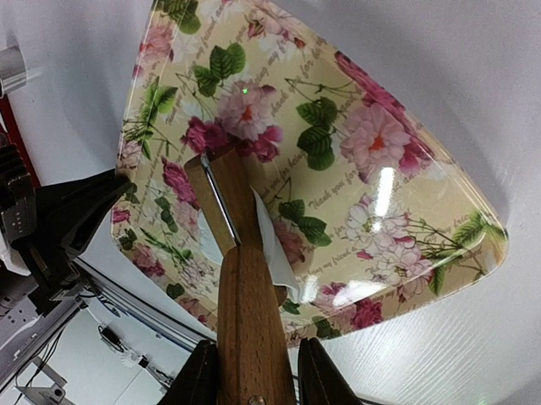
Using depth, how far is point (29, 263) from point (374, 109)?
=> ~21.8 cm.
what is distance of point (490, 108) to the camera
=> ~7.8 cm.
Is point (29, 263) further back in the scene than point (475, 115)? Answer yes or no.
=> Yes.
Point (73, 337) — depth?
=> ~109.9 cm.
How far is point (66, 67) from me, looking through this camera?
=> ~16.9 cm.
